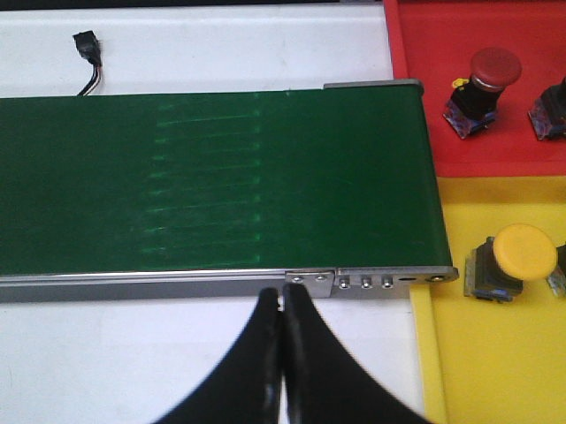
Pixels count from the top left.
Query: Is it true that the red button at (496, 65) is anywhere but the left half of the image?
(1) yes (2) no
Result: 1
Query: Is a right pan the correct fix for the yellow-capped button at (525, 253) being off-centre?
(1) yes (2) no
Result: 1
